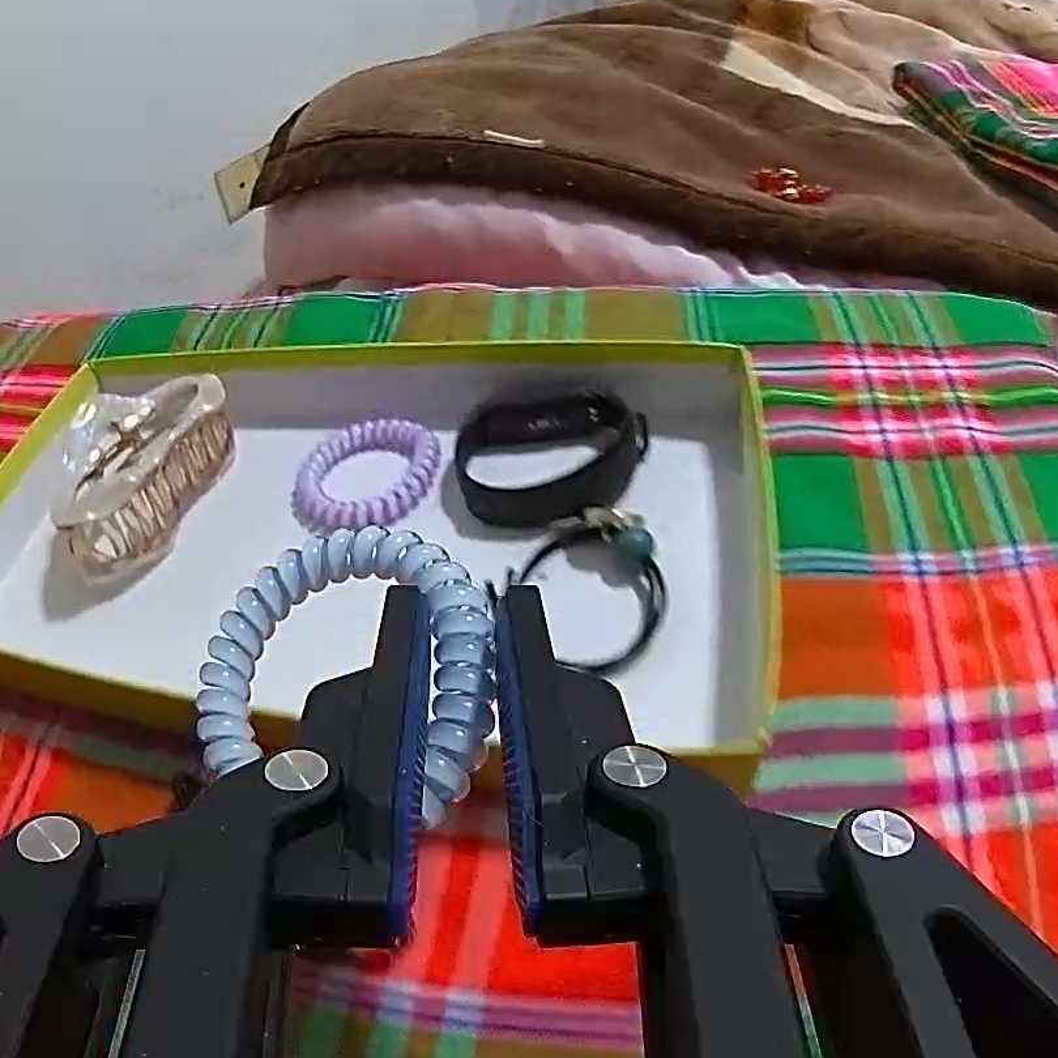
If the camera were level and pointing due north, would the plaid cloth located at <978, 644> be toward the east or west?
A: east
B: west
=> A
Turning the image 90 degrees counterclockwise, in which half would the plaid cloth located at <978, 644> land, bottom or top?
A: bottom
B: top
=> B
